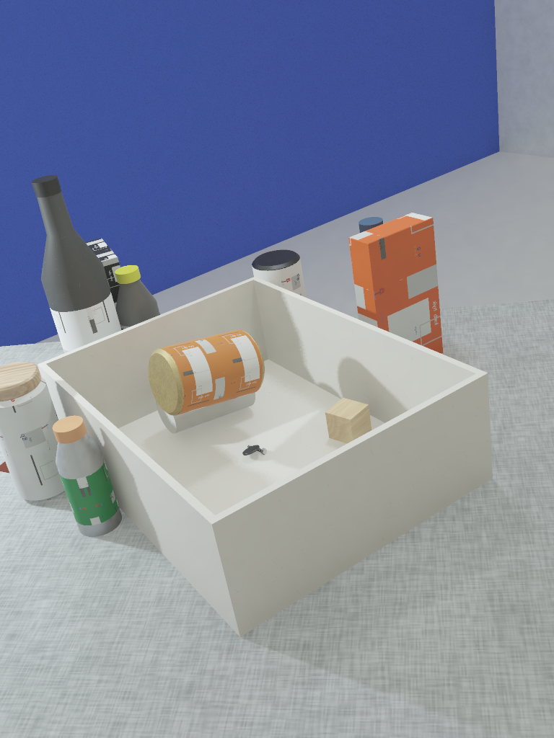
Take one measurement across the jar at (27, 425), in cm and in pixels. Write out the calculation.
Actual size ≈ 15.3 cm
Edges: (22, 362), (35, 501)
Size in pixels = √((35 − 22)² + (501 − 362)²) = 140 px
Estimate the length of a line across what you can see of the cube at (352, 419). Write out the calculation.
Actual size ≈ 4.8 cm
Edges: (326, 423), (369, 417)
Size in pixels = √((369 − 326)² + (423 − 417)²) = 43 px
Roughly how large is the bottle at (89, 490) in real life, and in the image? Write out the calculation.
Actual size ≈ 12.8 cm
Edges: (65, 417), (104, 534)
Size in pixels = √((104 − 65)² + (534 − 417)²) = 123 px
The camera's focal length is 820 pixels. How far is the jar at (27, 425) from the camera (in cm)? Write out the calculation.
Distance from the camera = focal length × actual size ÷ size in pixels = 820 × 15.3 ÷ 140 = 89.6 cm
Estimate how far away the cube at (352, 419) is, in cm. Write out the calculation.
Distance from the camera = focal length × actual size ÷ size in pixels = 820 × 4.8 ÷ 43 = 91.5 cm
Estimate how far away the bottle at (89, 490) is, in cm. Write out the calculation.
Distance from the camera = focal length × actual size ÷ size in pixels = 820 × 12.8 ÷ 123 = 85.3 cm
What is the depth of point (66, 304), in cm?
97.4
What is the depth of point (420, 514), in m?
0.77
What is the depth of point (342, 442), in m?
0.91
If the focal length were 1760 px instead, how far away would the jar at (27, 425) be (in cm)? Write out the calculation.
Distance from the camera = focal length × actual size ÷ size in pixels = 1760 × 15.3 ÷ 140 = 192.3 cm
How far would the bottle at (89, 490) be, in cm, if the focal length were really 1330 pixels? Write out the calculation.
Distance from the camera = focal length × actual size ÷ size in pixels = 1330 × 12.8 ÷ 123 = 138.4 cm
